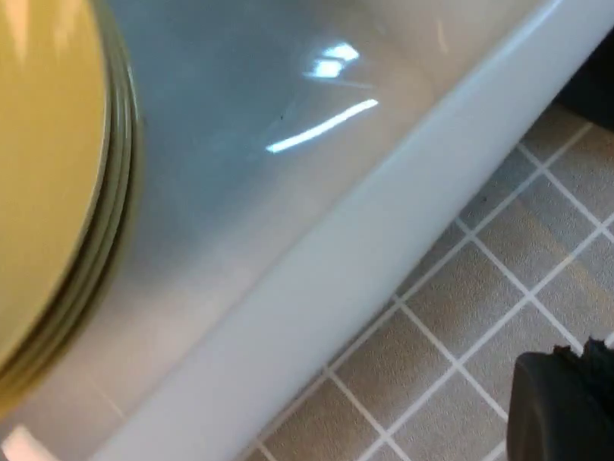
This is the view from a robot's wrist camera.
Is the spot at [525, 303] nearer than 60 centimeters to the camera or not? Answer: Yes.
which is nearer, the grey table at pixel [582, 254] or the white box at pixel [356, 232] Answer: The white box.
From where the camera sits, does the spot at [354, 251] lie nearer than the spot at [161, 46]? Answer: Yes.
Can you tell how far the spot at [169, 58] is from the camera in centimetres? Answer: 34.6 centimeters.
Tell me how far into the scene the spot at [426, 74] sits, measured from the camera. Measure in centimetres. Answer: 33.6 centimeters.
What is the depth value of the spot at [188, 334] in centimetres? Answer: 33.1 centimeters.
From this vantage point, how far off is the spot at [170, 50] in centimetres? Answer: 34.6 centimeters.
